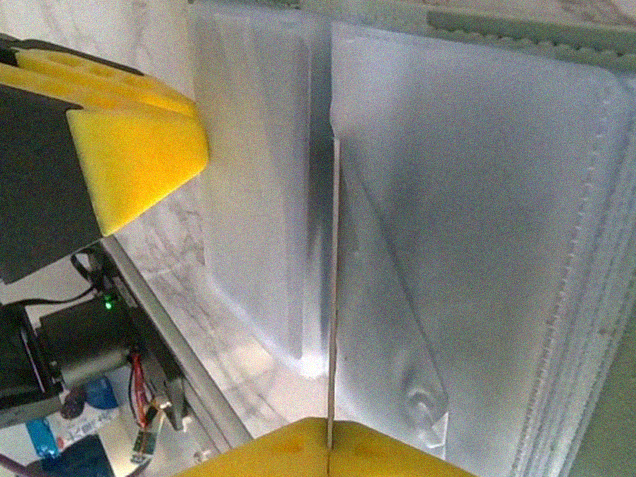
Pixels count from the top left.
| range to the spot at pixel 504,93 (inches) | 3 |
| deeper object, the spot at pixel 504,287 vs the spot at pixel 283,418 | spot at pixel 283,418 |
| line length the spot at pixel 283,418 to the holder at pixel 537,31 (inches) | 7 |
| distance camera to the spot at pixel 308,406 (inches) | 8 |
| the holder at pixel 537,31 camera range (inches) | 3 |
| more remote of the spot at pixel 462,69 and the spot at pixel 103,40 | spot at pixel 103,40 |
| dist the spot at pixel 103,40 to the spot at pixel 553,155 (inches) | 10 |
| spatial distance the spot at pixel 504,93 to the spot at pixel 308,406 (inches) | 6 |
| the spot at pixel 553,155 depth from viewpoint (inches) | 3 |
